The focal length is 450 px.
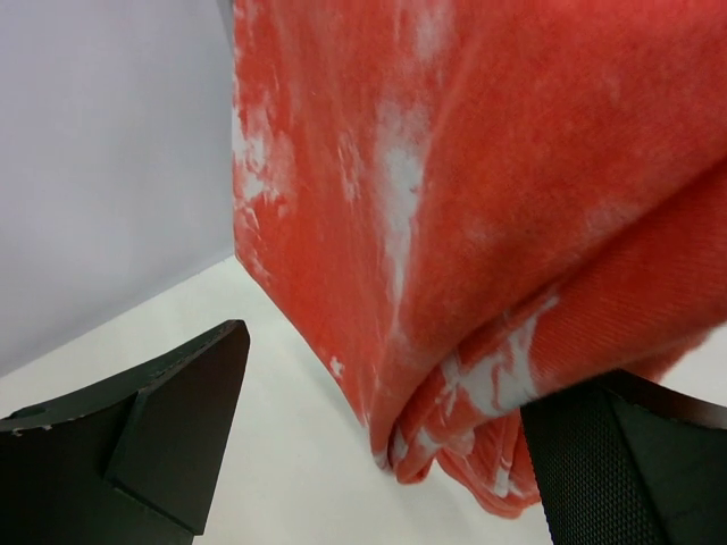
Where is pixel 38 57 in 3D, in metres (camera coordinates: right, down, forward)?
(-0.334, -0.218, 0.443)

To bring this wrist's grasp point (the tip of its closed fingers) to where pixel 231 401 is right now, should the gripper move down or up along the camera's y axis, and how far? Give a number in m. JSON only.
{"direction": "down", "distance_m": 0.020}

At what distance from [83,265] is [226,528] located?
1.284 ft

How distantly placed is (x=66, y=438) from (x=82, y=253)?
23.51 inches

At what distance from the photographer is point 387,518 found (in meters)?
0.36

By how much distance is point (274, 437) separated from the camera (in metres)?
0.43

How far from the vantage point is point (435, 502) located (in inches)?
14.18

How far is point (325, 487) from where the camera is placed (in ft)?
1.27

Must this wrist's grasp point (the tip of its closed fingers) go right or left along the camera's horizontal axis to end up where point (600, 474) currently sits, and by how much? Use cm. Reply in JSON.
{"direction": "right", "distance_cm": 4.4}

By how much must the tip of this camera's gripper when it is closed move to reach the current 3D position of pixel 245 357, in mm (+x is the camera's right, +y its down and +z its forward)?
(-43, 9, 1)

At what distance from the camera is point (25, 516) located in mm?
62

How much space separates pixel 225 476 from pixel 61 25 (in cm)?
47.3

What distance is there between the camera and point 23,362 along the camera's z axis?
591 millimetres

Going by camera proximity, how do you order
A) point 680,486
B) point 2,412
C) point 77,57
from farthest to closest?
1. point 2,412
2. point 77,57
3. point 680,486

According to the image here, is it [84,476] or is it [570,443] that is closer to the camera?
[84,476]

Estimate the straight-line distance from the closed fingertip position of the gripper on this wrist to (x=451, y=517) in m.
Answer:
0.27

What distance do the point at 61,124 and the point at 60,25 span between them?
99mm

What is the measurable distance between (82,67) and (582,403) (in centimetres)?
56.9

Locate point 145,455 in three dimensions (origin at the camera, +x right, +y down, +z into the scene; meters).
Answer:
(-0.044, 0.036, 0.087)

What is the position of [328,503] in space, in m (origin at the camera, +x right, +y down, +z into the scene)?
(-0.035, 0.197, 0.376)

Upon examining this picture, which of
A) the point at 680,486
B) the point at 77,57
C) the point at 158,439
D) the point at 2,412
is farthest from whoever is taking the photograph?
the point at 2,412

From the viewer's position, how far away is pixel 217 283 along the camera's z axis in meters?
0.62

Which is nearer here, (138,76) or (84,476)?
(84,476)

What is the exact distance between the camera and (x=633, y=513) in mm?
74

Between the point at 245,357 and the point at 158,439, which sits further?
the point at 245,357

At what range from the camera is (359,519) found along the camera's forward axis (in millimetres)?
362

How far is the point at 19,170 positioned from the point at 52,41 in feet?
0.47
